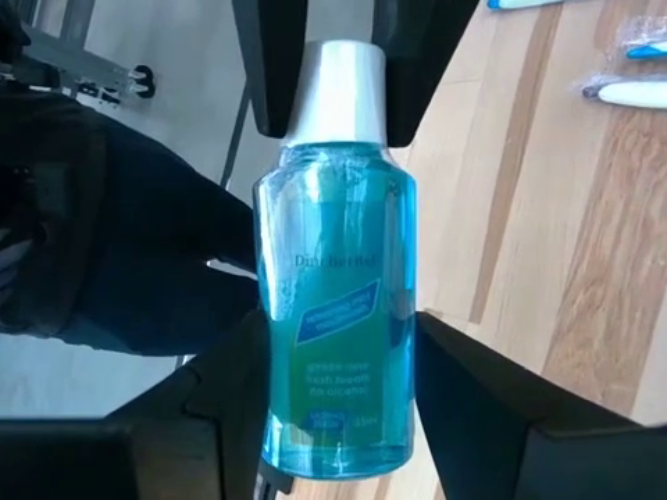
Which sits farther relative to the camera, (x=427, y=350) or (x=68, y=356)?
(x=68, y=356)

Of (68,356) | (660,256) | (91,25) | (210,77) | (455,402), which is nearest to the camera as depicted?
(455,402)

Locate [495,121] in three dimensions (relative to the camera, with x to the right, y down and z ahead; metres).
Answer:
(0.113, -0.090, 0.326)

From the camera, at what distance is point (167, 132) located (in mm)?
2441

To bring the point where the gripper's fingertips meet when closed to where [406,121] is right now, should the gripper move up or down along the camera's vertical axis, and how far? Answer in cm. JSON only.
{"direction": "up", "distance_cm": 4.5}

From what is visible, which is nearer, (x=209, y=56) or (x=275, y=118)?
(x=275, y=118)

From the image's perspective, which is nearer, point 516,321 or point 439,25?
point 439,25

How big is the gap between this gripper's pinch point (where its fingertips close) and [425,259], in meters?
0.246

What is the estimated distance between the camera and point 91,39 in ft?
11.664

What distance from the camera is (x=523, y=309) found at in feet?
0.964

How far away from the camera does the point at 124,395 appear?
217.1 cm

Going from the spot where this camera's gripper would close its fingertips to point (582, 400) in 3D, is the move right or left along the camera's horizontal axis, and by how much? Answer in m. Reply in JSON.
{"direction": "right", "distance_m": 0.034}

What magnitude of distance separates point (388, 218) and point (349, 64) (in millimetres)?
30

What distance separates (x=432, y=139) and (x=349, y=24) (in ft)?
4.755

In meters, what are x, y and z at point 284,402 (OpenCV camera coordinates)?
(-0.010, 0.030, 0.090)

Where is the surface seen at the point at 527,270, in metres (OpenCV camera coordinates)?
(0.122, 0.013, 0.296)

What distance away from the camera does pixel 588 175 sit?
0.282 m

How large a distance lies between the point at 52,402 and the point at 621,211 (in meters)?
3.367

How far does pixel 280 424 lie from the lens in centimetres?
9.0

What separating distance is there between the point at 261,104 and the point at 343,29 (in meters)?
1.730

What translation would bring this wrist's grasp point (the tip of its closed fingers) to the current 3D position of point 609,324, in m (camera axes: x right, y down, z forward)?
(0.151, 0.022, 0.153)

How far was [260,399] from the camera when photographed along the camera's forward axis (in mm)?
85

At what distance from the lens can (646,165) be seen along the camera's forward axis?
0.263m

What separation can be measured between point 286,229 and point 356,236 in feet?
0.044

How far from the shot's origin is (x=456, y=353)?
0.270 feet

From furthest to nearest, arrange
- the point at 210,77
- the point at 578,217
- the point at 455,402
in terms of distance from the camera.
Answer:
the point at 210,77 > the point at 578,217 > the point at 455,402
